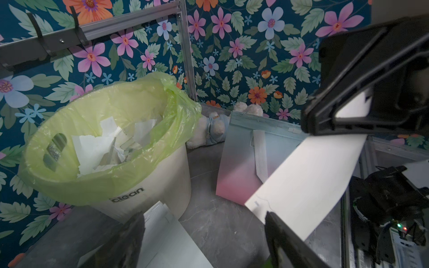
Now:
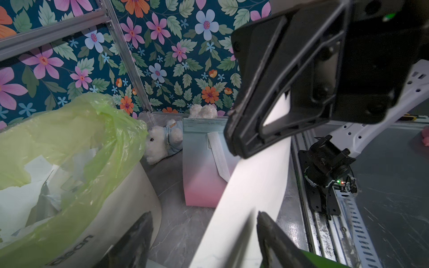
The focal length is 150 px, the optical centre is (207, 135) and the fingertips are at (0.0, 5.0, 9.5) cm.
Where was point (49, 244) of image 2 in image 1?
[118, 182]
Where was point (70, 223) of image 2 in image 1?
[134, 171]
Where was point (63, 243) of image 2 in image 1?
[125, 187]
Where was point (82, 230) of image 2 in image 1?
[139, 181]
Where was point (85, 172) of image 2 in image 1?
[143, 137]
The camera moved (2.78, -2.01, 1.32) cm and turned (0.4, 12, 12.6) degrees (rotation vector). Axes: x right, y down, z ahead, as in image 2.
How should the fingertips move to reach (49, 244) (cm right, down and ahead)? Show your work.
In image 1: (118, 182)
Lens distortion: small
Without the rotation = (118, 182) rotated by (-0.4, -12, -12.6) degrees = (84, 216)
Disparity in x = 84 - 49 = 35 px
Pixels from centre = 84 - 207 = -123 px
Depth = (focal length * move right - pixels from centre * move ahead) / disparity = (150 * 2.78 - (-123) * 1.32) / 35 = (417 - (-162.36)) / 35 = 579.36 / 35 = 16.6 cm
Right of the camera ~ -17.5 cm
Down from the camera ~ 11.4 cm
From the fingertips = (right, down, depth) - fingertips = (-17.5, 11.4, 16.6) - (0.0, 5.0, 9.5) = (-17.5, 6.4, 7.1) cm
Is that point where the fingertips would close? no
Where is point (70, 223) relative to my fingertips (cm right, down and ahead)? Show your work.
In image 1: (134, 171)
Lens distortion: small
Without the rotation = (134, 171) rotated by (-0.4, -12, -12.6) degrees = (102, 198)
Disparity in x = 102 - 70 = 32 px
Pixels from centre = 102 - 207 = -105 px
Depth = (focal length * move right - pixels from centre * move ahead) / disparity = (150 * 2.78 - (-105) * 1.32) / 32 = (417 - (-138.6)) / 32 = 555.6 / 32 = 17.4 cm
Right of the camera ~ -15.9 cm
Down from the camera ~ 9.6 cm
From the fingertips = (right, down, depth) - fingertips = (-15.9, 9.6, 17.4) - (0.0, 5.0, 9.5) = (-15.9, 4.6, 7.9) cm
Is that point where the fingertips would close? no
